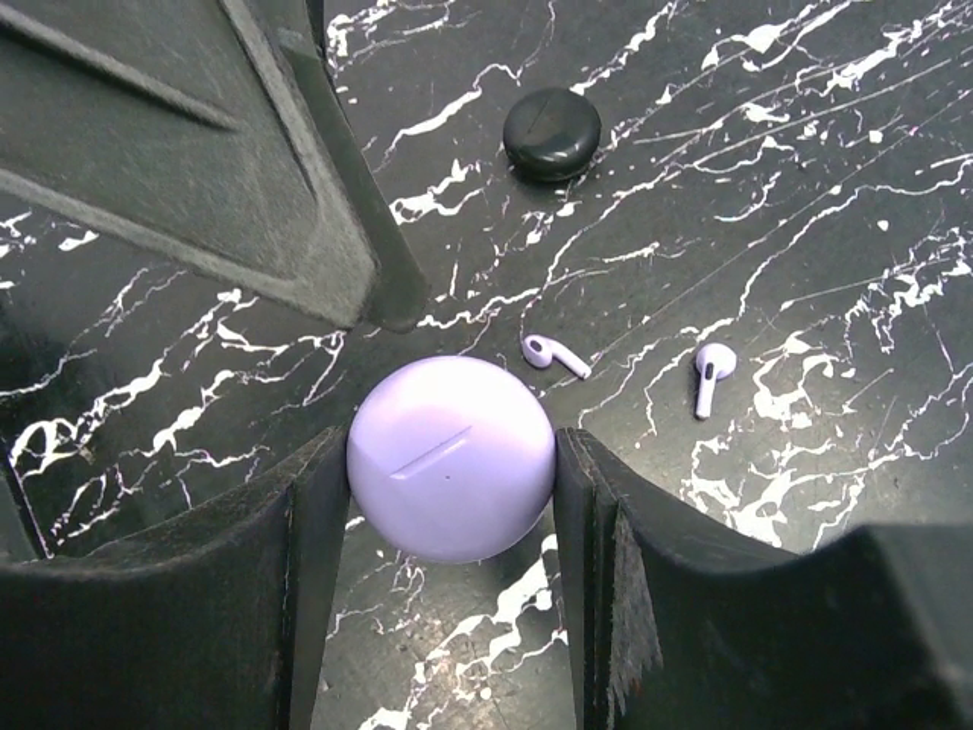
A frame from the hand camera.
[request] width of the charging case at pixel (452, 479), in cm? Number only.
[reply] 4.7
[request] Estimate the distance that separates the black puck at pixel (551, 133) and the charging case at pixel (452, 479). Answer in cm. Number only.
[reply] 21.6
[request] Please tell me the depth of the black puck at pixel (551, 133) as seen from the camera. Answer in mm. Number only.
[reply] 291
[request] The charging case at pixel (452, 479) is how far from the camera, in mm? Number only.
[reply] 131
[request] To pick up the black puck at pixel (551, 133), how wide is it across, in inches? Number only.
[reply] 1.9
